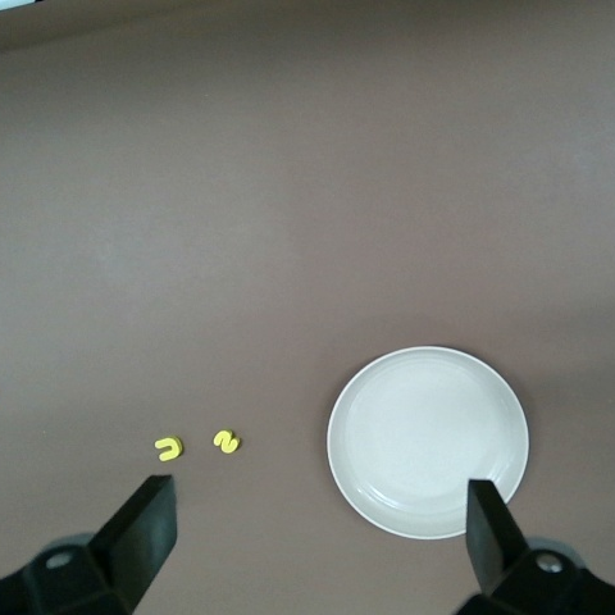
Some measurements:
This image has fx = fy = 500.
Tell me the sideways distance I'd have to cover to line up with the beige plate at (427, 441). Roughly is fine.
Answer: 0.08 m to the right, roughly.
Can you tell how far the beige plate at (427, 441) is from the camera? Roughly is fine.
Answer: About 0.51 m.
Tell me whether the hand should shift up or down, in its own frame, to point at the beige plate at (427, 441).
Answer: You'd move down.
